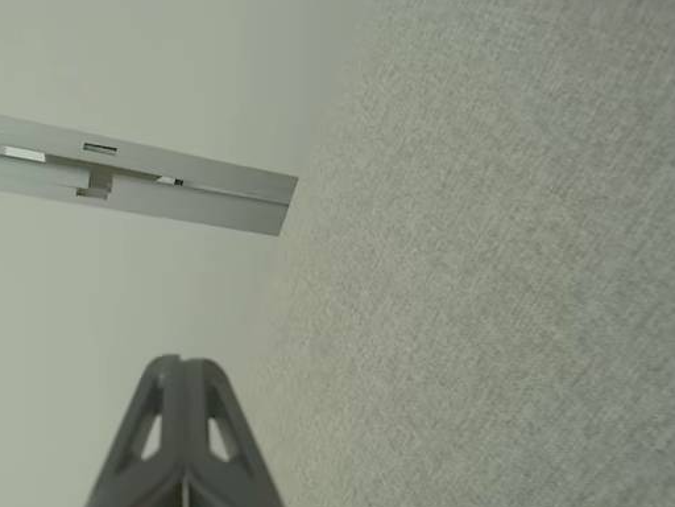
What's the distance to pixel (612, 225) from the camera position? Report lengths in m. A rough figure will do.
It's about 0.19 meters away.
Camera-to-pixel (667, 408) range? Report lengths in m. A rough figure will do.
Roughly 0.17 meters.
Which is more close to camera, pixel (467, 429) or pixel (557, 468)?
Pixel (557, 468), by the look of it.
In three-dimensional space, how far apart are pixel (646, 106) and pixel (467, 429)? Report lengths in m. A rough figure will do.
About 0.11 meters.
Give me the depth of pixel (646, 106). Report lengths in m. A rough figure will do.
0.19 meters, roughly.
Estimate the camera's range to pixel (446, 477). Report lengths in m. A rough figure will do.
Somewhere near 0.23 meters.
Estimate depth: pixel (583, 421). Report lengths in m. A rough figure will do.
Roughly 0.19 meters from the viewpoint.
